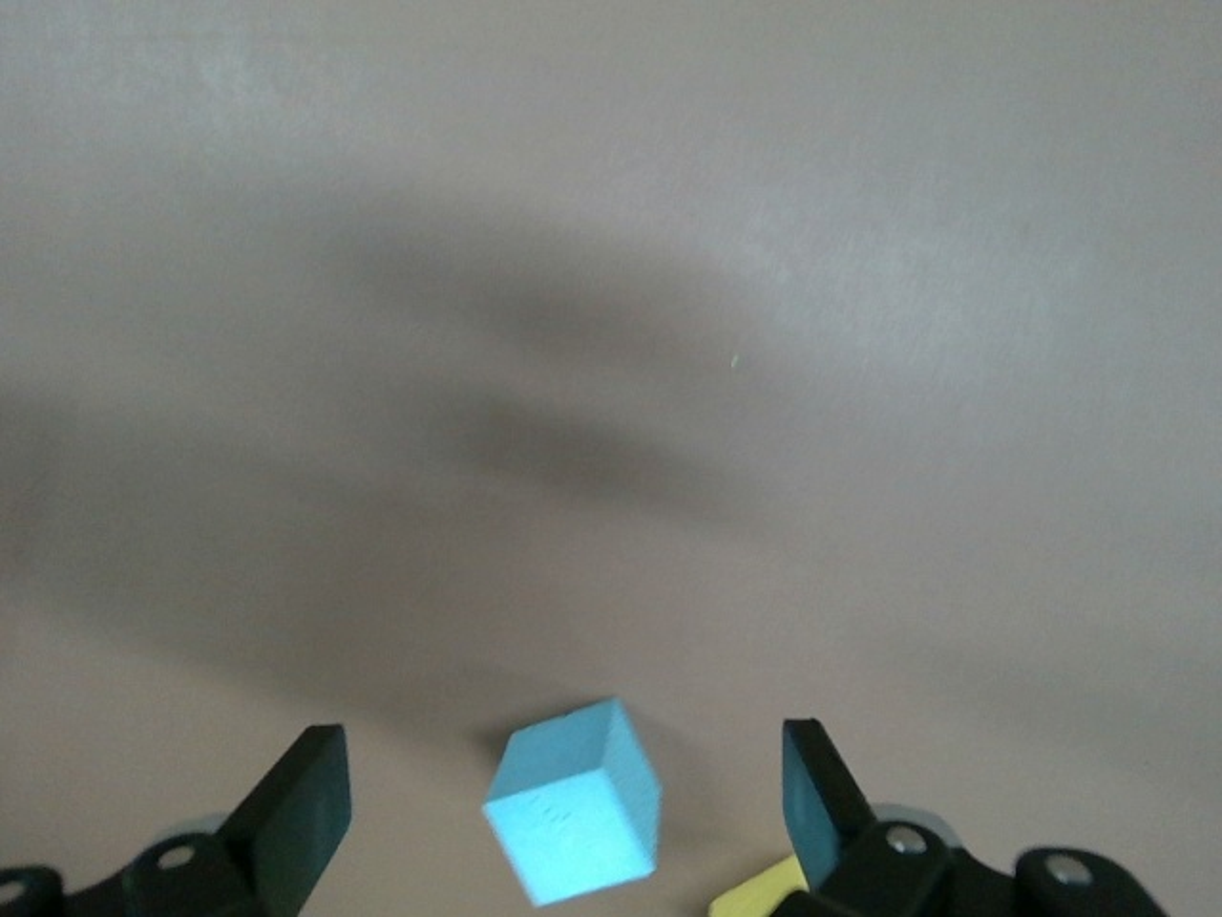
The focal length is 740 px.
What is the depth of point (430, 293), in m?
0.34
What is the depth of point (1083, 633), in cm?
33.7
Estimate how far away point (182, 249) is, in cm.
34.9
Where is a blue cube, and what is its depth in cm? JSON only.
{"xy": [575, 797], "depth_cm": 32.9}
